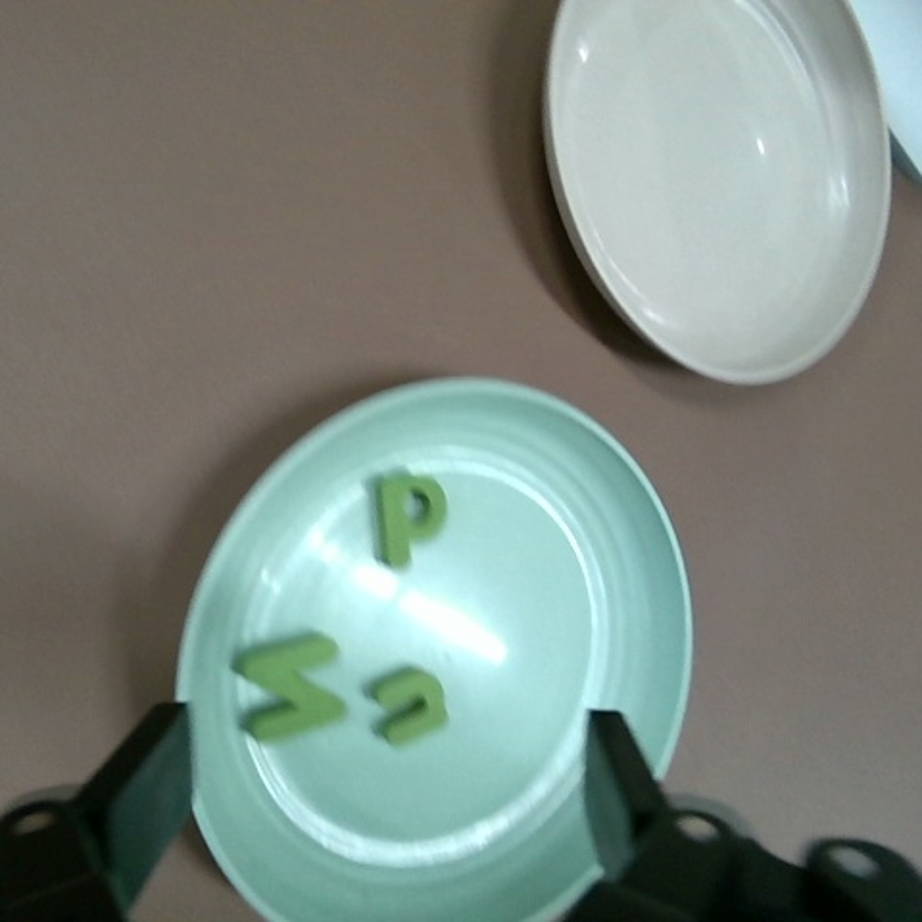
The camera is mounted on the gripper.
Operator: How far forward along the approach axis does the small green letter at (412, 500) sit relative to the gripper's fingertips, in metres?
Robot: 0.11 m
